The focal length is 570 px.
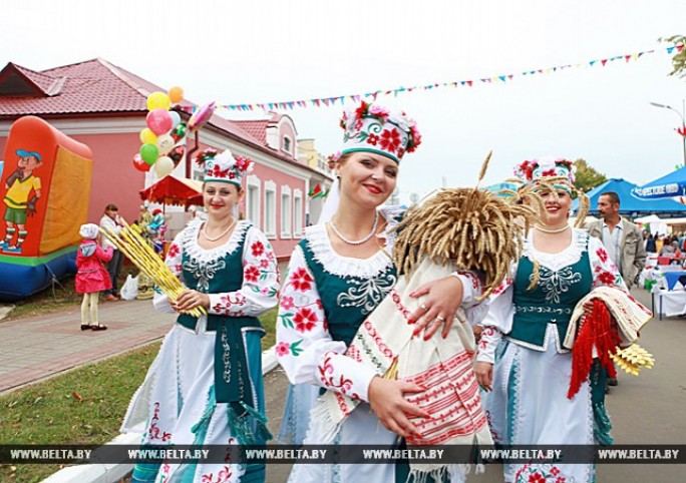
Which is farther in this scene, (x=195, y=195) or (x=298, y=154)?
(x=298, y=154)

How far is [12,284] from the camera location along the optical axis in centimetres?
1063

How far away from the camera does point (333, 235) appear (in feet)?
6.77

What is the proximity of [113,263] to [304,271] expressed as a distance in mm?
11594

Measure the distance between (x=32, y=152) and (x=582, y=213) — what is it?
1030cm

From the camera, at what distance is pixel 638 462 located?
161 inches

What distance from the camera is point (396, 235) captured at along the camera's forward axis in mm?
2023

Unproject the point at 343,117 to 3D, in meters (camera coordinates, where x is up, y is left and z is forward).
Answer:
(0.45, 0.00, 2.04)

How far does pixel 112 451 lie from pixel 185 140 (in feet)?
44.3

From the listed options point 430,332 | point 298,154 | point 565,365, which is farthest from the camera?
point 298,154

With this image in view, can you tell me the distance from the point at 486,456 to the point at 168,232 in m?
14.8

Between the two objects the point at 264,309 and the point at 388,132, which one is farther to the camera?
the point at 264,309

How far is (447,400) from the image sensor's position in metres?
1.67

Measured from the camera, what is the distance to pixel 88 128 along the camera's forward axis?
1579 cm

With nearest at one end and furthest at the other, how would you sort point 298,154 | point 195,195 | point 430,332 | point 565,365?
point 430,332 → point 565,365 → point 195,195 → point 298,154

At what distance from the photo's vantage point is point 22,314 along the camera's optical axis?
10141 millimetres

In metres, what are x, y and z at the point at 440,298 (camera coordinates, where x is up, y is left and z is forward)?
(-0.17, -0.30, 1.72)

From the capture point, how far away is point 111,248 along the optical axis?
32.5 feet

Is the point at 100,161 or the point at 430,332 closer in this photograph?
the point at 430,332

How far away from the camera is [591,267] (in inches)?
126

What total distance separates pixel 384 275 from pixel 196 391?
1.83 m

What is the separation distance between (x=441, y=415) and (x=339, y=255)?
0.65 meters

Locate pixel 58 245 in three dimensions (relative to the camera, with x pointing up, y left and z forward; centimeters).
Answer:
(-7, 580, 1155)
